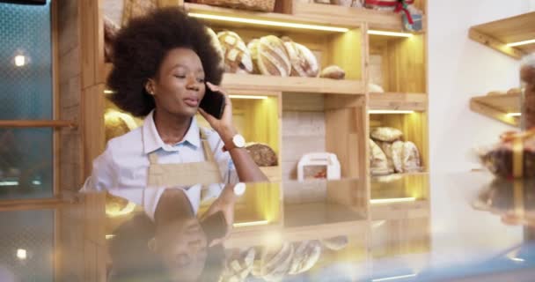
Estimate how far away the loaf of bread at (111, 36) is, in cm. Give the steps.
Endpoints: (108, 18), (109, 62)
True span ≈ 16.9 cm
Apparent span = √((109 − 108)² + (62 − 18)²) = 44 px
Focal length ≈ 510 px
Depth = focal length × true span / apparent span = 510 × 16.9 / 44 = 195.9 cm
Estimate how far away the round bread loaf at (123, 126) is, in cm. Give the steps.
Endpoints: (104, 125), (138, 125)
True span ≈ 13.5 cm
Apparent span = 138 − 104 = 34 px
Depth = focal length × true span / apparent span = 510 × 13.5 / 34 = 202.5 cm
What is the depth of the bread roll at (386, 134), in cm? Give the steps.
Endpoints: (369, 132), (403, 135)
True span ≈ 17.6 cm
Apparent span = √((403 − 369)² + (135 − 132)²) = 34 px
Depth = focal length × true span / apparent span = 510 × 17.6 / 34 = 264.0 cm
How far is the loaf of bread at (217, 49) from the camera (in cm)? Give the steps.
Endpoints: (207, 26), (223, 68)
True span ≈ 18.3 cm
Apparent span = √((223 − 207)² + (68 − 26)²) = 45 px
Depth = focal length × true span / apparent span = 510 × 18.3 / 45 = 207.4 cm
